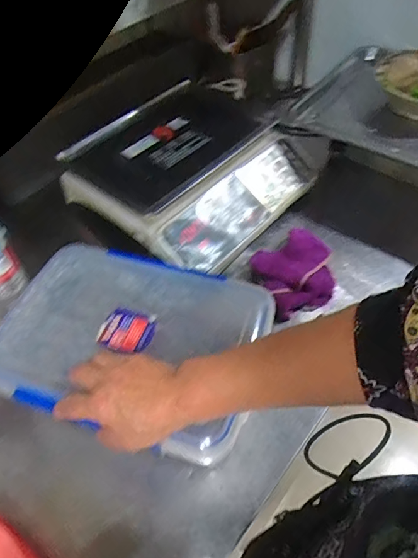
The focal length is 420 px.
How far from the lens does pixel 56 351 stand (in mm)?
485

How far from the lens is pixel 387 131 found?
2.392ft

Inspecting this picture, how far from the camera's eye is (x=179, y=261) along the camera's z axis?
63.5cm

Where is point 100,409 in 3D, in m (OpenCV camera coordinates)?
(-0.096, 0.116, 0.375)

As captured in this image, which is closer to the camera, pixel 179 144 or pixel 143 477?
pixel 143 477

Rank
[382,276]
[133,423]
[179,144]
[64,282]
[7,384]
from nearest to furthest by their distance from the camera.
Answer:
[133,423] → [7,384] → [64,282] → [382,276] → [179,144]

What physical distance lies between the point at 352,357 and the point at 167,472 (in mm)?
316

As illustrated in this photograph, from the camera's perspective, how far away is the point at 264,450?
20.23 inches

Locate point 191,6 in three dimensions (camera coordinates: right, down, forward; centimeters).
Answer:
(-3.7, -56.8, 88.2)

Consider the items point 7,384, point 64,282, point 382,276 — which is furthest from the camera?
point 382,276

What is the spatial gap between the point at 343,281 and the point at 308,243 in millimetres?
84

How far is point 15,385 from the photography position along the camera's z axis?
0.466 metres

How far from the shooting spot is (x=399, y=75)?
2.333 ft

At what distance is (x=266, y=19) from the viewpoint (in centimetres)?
89.6

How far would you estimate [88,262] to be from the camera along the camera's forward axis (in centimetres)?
56.3

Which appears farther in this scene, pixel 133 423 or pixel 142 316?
pixel 142 316

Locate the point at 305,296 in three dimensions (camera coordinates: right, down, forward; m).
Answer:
(0.144, 0.027, 0.632)

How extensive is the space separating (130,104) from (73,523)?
80.1 centimetres

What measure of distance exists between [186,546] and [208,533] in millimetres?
28

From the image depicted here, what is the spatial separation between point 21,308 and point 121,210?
0.219 m

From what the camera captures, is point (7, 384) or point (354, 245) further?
point (354, 245)

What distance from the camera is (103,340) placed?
491mm

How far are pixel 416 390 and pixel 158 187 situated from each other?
51.6 centimetres
